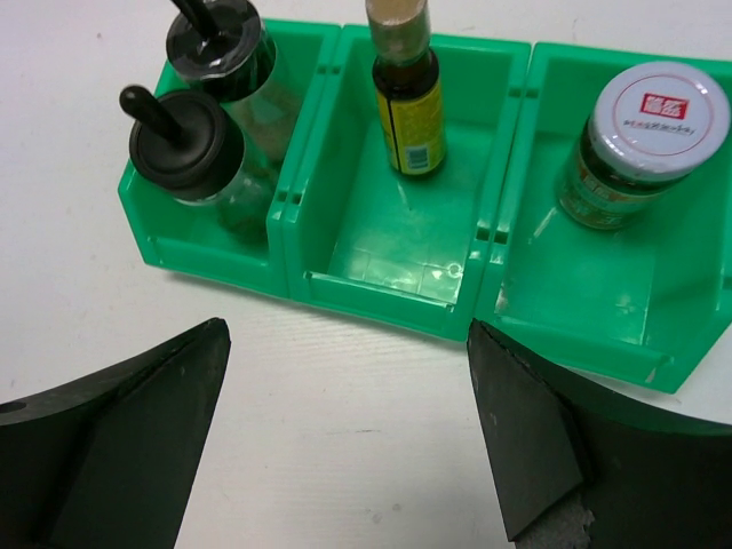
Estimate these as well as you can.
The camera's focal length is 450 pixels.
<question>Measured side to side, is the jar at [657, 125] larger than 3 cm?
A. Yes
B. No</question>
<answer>A.</answer>
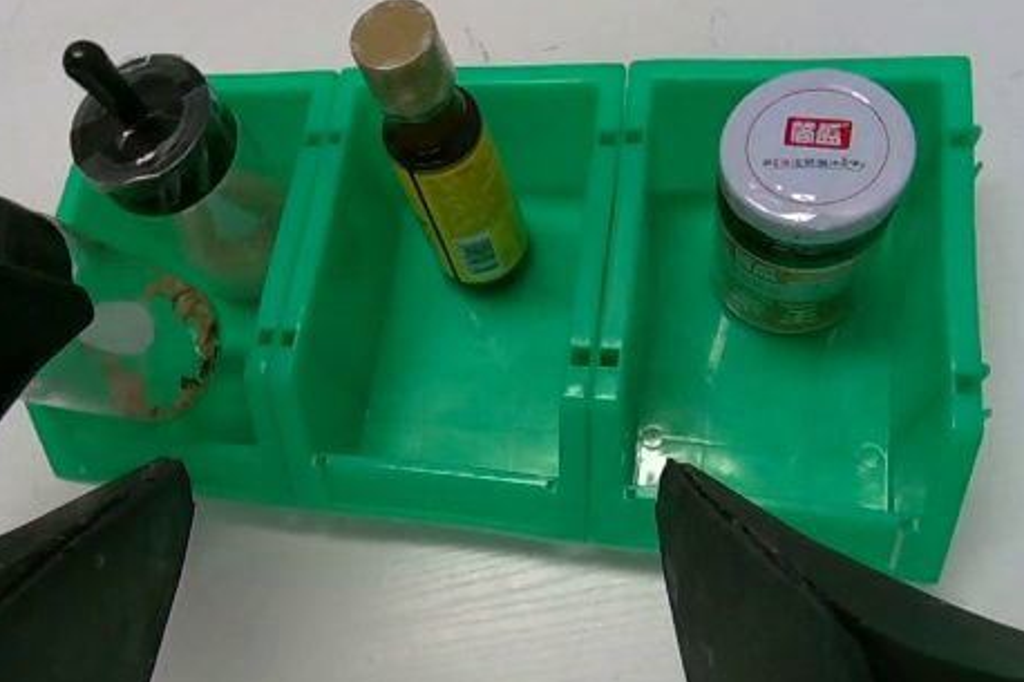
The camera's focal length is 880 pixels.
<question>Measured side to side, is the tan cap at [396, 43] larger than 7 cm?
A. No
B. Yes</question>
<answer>A.</answer>
